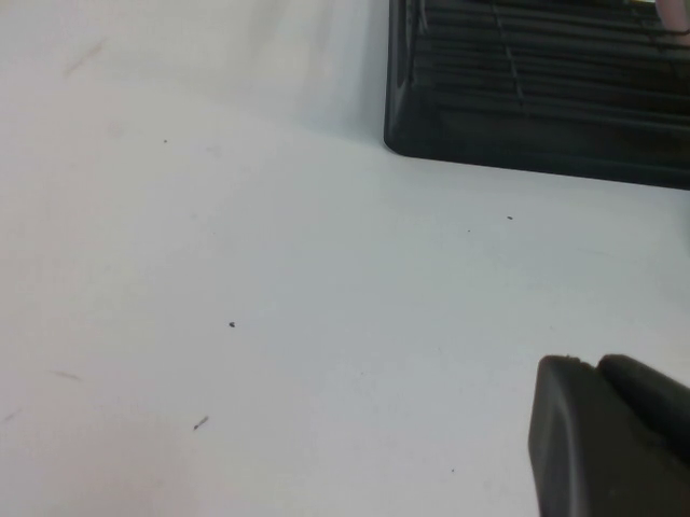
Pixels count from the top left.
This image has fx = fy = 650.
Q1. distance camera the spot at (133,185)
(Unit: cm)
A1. 37.7 cm.

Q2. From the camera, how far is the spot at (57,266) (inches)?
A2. 13.0 in.

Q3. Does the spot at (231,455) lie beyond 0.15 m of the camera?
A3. Yes.

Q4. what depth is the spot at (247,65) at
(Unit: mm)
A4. 473 mm.

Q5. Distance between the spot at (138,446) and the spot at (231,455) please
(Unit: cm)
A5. 3.7 cm.

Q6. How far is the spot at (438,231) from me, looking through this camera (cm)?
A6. 35.6 cm.

